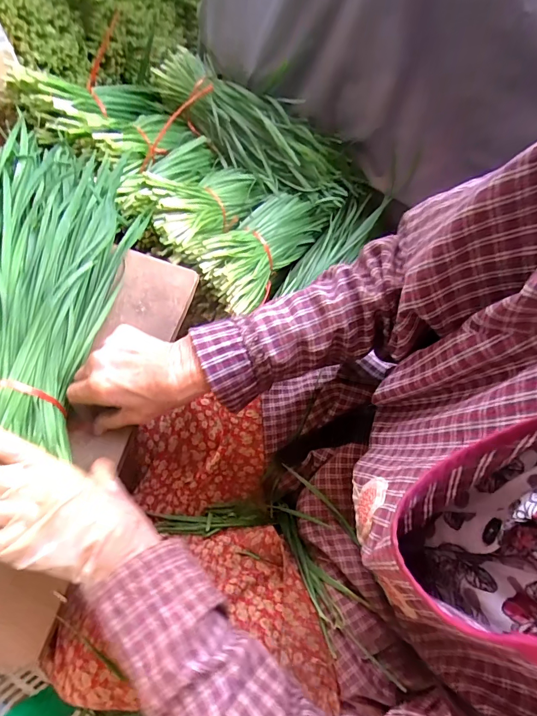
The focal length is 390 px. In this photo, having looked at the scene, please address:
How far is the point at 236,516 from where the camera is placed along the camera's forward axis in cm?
47.3

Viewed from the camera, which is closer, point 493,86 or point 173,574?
point 173,574

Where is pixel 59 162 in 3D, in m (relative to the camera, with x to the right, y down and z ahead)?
(-0.237, -0.214, 0.449)

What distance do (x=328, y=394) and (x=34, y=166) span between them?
0.409 meters

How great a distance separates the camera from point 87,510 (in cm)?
25.6

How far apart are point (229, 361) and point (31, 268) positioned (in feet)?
0.698

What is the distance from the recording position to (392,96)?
0.664m

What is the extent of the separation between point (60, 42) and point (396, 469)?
0.897 meters

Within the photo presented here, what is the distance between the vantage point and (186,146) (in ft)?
2.272

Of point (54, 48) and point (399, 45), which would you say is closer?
point (399, 45)

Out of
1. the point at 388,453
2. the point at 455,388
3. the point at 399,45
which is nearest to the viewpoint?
the point at 455,388

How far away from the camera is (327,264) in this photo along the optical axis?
623mm

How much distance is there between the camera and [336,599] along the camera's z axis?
375 millimetres

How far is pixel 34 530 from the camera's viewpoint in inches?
9.63

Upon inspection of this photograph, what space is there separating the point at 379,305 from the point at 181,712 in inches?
12.77

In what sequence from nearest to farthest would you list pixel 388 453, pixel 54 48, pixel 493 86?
pixel 388 453 < pixel 493 86 < pixel 54 48

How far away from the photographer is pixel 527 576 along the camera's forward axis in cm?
18.6

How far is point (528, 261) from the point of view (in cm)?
24.2

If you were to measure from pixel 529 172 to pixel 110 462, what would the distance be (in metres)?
0.360

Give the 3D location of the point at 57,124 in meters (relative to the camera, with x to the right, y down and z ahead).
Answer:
(-0.317, -0.340, 0.603)

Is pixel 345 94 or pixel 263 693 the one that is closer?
pixel 263 693

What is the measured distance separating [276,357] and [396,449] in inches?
5.06

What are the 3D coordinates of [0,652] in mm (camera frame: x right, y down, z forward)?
(-240, 266, 300)
